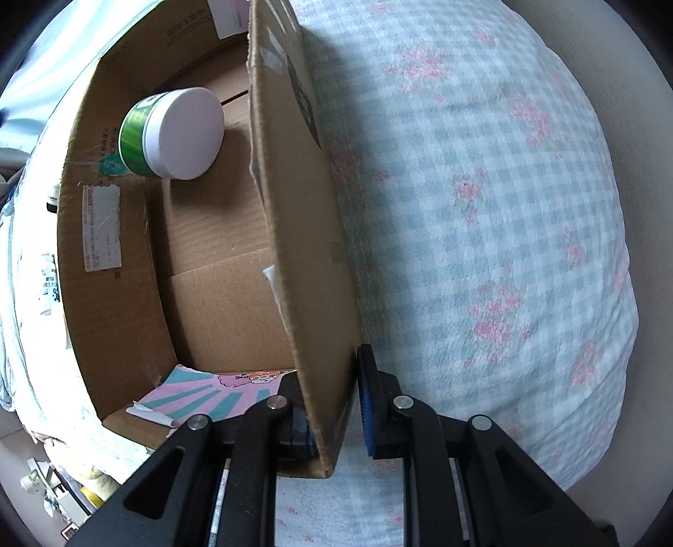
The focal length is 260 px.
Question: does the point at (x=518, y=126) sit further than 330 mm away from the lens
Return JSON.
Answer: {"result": false}

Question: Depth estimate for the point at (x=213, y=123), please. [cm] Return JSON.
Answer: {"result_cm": 15.3}

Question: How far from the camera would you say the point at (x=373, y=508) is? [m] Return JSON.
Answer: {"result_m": 0.182}

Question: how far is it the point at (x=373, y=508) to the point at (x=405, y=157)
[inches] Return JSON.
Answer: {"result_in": 11.7}

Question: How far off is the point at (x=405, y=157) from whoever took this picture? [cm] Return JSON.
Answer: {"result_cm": 15.2}

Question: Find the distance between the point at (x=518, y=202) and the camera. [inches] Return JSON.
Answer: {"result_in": 5.6}

